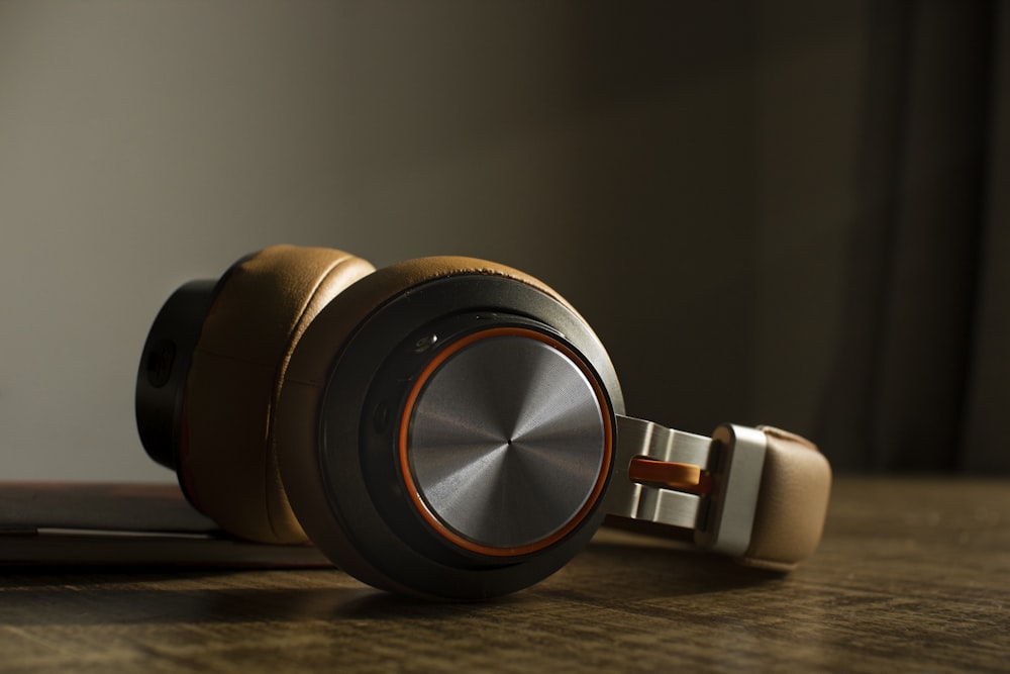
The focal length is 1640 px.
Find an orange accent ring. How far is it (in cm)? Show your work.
Location: (405, 441)
Edge pixels: (500, 556), (504, 327)
Span in pixels = sqrt((504 - 500)^2 + (556 - 327)^2) = 229 px
Real span ≈ 5.6 cm
Depth = focal length * real span / span in pixels = 1640 * 5.6 / 229 = 40.1 cm
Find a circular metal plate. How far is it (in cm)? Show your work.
Location: (506, 442)
Edge pixels: (494, 553), (518, 328)
Span in pixels = sqrt((518 - 494)^2 + (553 - 328)^2) = 226 px
Real span ≈ 5.6 cm
Depth = focal length * real span / span in pixels = 1640 * 5.6 / 226 = 40.6 cm
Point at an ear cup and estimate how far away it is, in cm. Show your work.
Location: (369, 426)
Edge pixels: (372, 584), (444, 257)
Span in pixels = sqrt((444 - 372)^2 + (584 - 257)^2) = 335 px
Real span ≈ 8.3 cm
Depth = focal length * real span / span in pixels = 1640 * 8.3 / 335 = 40.6 cm
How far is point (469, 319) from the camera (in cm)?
40.5
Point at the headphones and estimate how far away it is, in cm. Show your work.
Location: (438, 427)
Edge pixels: (140, 362), (822, 513)
Span in pixels = sqrt((822 - 140)^2 + (513 - 362)^2) = 699 px
Real span ≈ 17.6 cm
Depth = focal length * real span / span in pixels = 1640 * 17.6 / 699 = 41.3 cm
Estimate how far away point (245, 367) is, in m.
0.451
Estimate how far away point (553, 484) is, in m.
0.408
